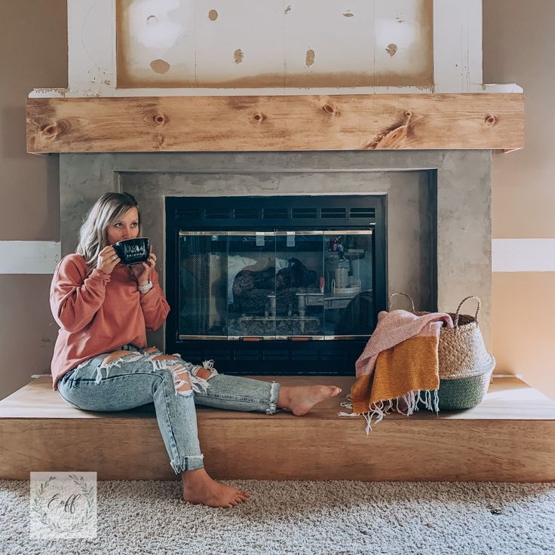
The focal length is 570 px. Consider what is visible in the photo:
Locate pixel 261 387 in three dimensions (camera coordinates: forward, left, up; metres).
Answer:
(1.96, 0.06, -0.38)

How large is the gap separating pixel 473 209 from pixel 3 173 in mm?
1974

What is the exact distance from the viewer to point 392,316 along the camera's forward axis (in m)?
2.07

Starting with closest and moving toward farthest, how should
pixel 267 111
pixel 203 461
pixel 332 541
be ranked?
1. pixel 332 541
2. pixel 203 461
3. pixel 267 111

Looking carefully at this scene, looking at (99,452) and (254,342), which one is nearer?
(99,452)

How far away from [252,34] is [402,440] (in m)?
1.67

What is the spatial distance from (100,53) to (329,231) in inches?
47.0

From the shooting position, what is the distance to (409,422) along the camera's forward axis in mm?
1890

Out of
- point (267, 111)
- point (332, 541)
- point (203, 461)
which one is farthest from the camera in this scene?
point (267, 111)

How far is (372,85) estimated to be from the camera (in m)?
2.35

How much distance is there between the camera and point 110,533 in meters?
1.58

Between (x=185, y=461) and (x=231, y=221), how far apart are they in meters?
1.07

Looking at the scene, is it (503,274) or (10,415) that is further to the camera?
(503,274)

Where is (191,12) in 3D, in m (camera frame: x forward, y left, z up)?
(2.33, 0.35, 1.08)

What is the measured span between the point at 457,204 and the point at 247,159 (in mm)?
878

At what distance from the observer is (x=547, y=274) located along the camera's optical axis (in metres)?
2.44

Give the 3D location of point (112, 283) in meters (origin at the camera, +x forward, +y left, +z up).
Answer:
(2.05, 0.59, -0.02)

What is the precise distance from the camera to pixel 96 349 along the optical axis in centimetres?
194

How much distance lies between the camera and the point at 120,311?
79.3 inches

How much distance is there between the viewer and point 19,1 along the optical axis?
2.38 metres

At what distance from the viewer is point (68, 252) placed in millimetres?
2367

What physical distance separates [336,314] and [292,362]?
0.28 meters
